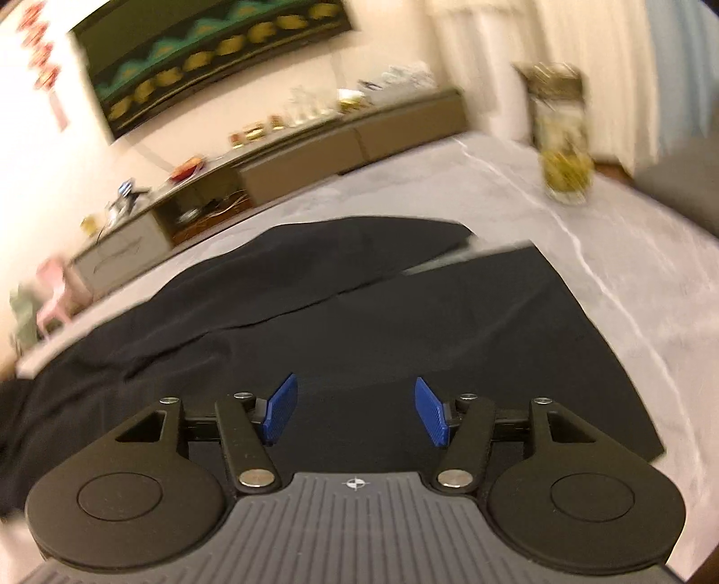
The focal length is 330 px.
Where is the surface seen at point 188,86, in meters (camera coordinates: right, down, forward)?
(-0.847, -1.073, 1.244)

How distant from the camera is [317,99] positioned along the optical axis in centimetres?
143.1

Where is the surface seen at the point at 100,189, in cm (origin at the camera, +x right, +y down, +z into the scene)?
(-151.4, -66.5, 145.0)

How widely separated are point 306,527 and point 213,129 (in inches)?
74.58

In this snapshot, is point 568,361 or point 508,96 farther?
point 508,96

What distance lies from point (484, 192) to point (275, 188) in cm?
127.1

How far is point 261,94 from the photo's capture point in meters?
1.446

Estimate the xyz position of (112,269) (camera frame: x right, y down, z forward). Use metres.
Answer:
(-1.313, -0.178, 1.430)

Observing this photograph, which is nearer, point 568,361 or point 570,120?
point 568,361

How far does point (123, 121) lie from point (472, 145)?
1.727 metres

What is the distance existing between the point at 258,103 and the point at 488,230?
65.25 inches

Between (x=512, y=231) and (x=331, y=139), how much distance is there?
129.5 cm

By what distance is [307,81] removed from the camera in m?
1.465

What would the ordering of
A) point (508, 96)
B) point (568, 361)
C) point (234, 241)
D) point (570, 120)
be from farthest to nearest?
point (508, 96)
point (234, 241)
point (570, 120)
point (568, 361)

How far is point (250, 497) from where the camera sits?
0.170ft

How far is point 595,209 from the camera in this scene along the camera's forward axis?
0.280 meters

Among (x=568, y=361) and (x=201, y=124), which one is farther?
(x=201, y=124)

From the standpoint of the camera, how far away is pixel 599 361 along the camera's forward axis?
17.4 centimetres

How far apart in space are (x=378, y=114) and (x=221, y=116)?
0.826m

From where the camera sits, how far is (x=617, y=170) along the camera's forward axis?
111.6 centimetres

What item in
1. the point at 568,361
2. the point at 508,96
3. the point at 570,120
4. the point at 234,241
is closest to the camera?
the point at 568,361

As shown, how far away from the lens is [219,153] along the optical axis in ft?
5.178

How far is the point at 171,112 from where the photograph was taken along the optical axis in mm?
1358
